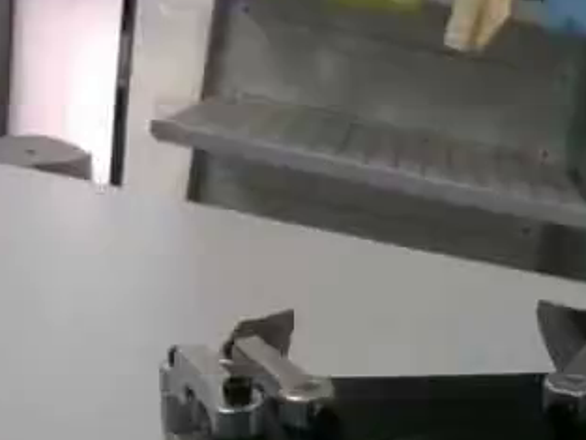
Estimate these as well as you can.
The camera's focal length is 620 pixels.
Operator: how far away is the spot at x=128, y=90 from the camera in this shot
In centimeters, please.
Robot: 116
Operator: For this image, determine the depth of the spot at x=23, y=53. In centimeters, please.
Robot: 194
Operator: What depth would a depth sensor at the camera report for the spot at x=62, y=158? In centimeters, please.
Robot: 174
